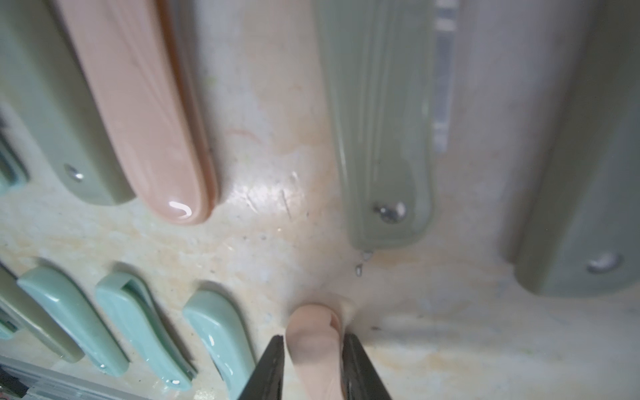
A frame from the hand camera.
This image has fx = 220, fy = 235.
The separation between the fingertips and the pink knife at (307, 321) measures 1.5 cm.
